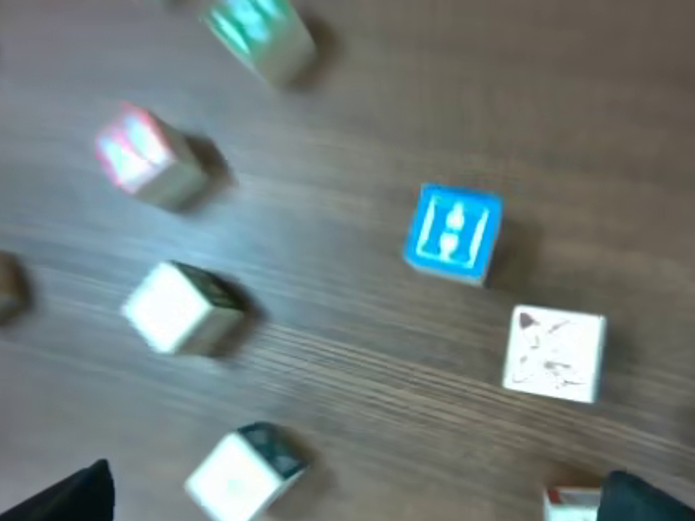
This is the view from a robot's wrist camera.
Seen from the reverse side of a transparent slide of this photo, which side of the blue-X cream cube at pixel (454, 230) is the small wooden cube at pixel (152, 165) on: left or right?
right
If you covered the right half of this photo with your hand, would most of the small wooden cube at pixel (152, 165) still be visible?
yes
